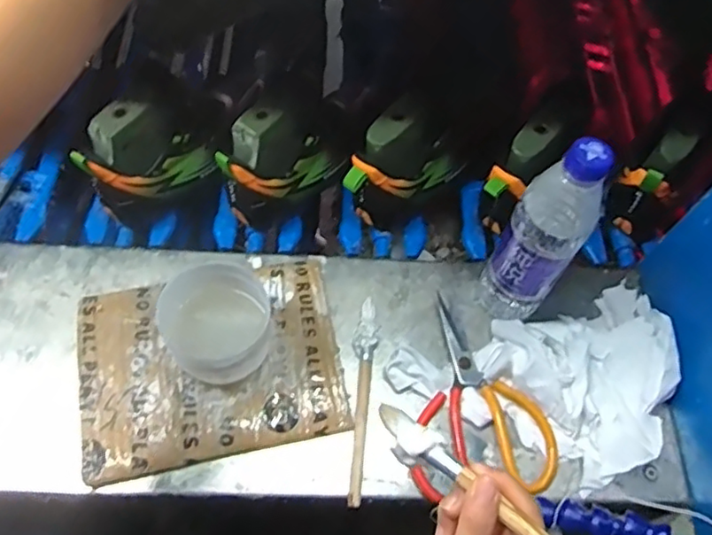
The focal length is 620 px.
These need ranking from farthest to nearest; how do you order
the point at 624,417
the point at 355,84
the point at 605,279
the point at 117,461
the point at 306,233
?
the point at 306,233, the point at 355,84, the point at 605,279, the point at 624,417, the point at 117,461

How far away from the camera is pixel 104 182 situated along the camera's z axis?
2.006 ft

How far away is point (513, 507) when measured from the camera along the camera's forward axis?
349 millimetres

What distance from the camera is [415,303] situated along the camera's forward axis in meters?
0.63

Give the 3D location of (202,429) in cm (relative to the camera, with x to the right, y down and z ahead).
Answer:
(-13.6, 14.3, 54.4)

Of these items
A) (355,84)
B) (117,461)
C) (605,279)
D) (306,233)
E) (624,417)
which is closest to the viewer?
(117,461)

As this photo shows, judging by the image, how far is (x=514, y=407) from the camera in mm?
578

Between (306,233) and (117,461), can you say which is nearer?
(117,461)

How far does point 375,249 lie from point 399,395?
183mm

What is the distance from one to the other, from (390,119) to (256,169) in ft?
0.47

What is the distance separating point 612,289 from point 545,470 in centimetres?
21.8

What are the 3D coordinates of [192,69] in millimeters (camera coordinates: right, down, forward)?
(-218, -265, 823)

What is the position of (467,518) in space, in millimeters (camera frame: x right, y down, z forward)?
(62, 141, 345)

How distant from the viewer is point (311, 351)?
0.59 m

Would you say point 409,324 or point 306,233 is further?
point 306,233

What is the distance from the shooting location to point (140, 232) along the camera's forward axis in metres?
0.69

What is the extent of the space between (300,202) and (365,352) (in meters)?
0.19

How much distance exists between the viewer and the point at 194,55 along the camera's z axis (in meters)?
0.83

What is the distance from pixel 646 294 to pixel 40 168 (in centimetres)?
69.2

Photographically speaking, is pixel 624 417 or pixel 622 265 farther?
pixel 622 265

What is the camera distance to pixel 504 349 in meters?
0.59

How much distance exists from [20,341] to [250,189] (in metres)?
0.26

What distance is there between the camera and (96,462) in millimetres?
520
